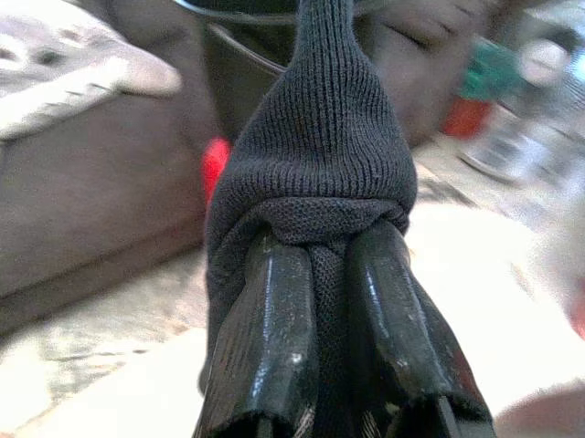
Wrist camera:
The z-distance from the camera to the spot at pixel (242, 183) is 9.2 cm.
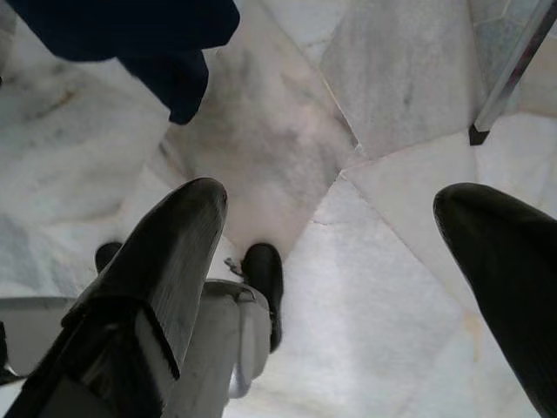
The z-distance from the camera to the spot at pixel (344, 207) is 61.8 cm.
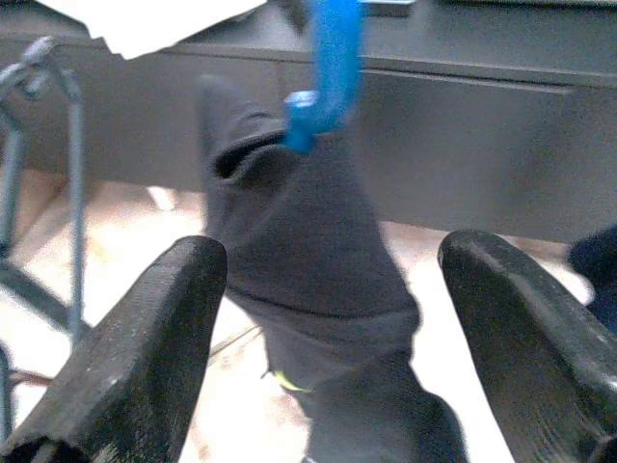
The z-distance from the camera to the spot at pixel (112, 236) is 101.9 cm.
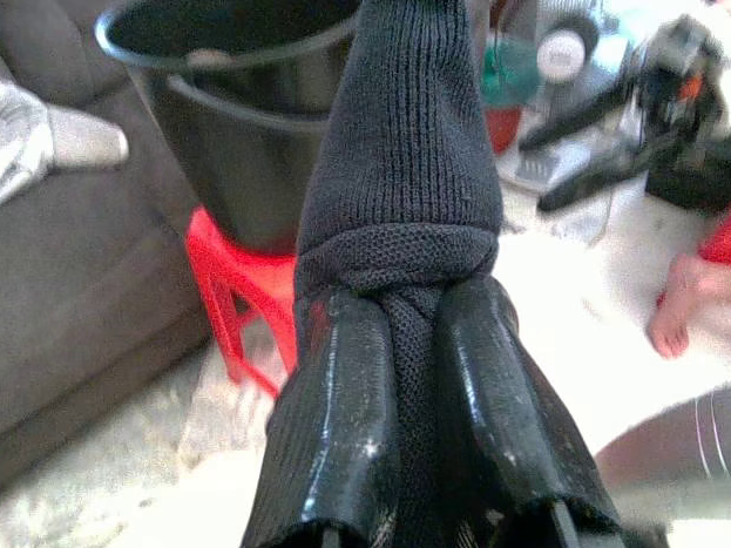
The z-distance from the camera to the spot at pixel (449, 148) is 9.0 cm.
